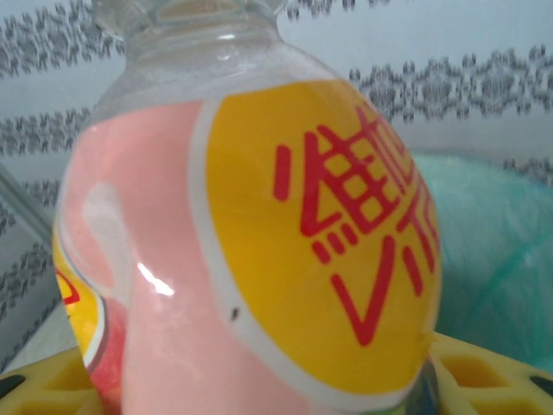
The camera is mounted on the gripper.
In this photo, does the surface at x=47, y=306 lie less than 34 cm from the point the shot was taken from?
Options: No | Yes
No
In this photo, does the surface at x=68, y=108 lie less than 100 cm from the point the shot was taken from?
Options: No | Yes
Yes
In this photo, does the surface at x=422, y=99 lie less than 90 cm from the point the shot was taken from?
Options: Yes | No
Yes
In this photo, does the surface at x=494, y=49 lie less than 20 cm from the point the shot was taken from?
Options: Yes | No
No
